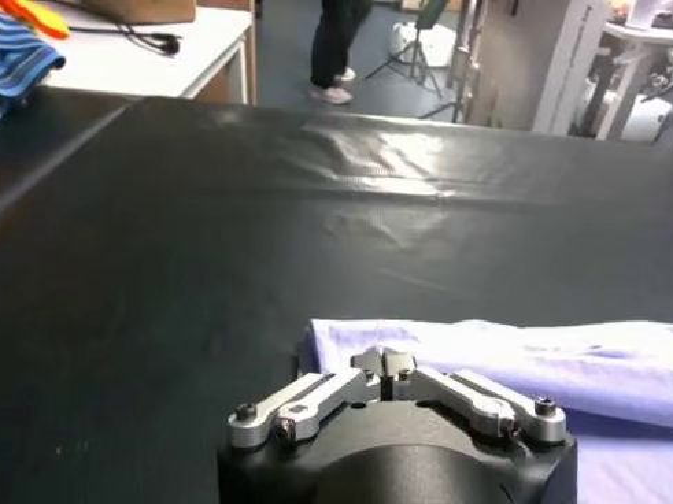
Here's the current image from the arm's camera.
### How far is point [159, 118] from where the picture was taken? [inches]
22

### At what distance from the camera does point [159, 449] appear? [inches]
9

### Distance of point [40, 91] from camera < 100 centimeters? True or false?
True.

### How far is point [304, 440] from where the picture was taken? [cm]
16

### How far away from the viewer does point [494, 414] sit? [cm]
16

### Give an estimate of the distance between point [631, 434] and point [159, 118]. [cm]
56

